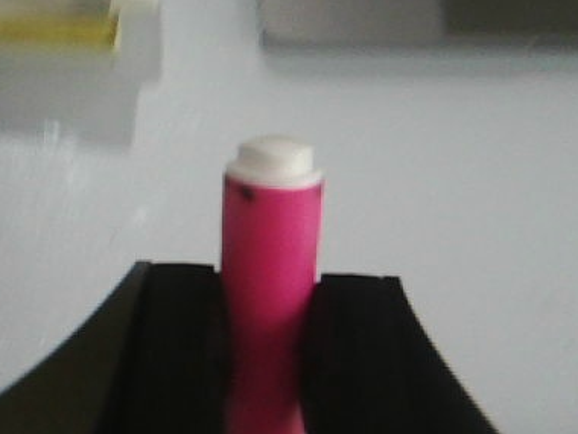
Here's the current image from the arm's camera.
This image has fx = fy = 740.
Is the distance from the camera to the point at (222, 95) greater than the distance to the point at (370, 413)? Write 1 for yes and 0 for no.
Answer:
1
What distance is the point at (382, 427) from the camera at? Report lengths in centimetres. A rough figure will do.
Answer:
Around 8 centimetres.
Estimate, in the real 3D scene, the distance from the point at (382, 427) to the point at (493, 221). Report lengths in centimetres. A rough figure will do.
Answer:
Around 28 centimetres.
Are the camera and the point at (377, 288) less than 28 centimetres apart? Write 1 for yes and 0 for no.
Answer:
1
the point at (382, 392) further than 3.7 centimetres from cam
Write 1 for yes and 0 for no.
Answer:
1
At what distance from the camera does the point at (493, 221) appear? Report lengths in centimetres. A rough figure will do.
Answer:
Around 35 centimetres.
